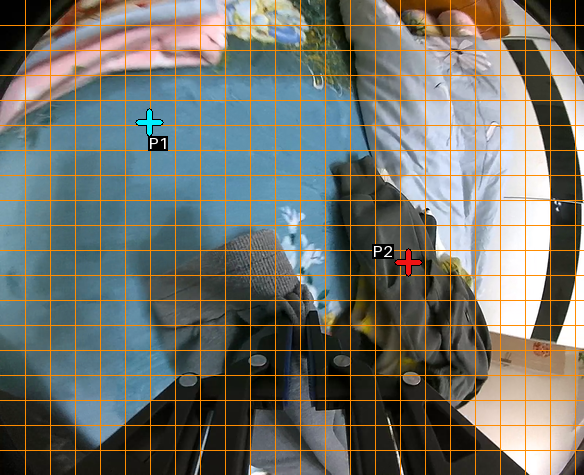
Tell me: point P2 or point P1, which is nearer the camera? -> point P1
